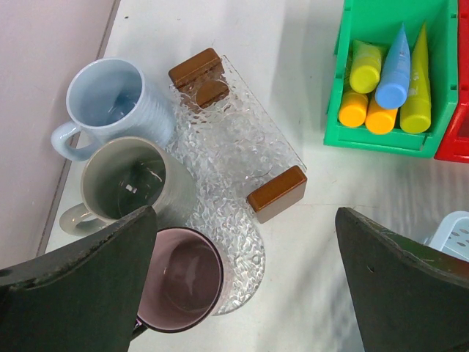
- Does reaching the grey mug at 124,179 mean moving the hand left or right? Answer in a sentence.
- The answer is left.
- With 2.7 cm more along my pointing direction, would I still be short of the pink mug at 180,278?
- Yes.
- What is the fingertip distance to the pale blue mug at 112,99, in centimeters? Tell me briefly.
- 33.5 cm from the fingertips.
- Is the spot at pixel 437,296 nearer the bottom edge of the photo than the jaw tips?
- Yes.
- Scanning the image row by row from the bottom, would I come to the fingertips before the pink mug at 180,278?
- No.
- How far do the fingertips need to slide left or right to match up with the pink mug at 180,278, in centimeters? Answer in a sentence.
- It comes to 7.4 cm left.
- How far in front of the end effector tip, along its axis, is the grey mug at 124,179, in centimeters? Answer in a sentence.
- It's 15.7 cm.
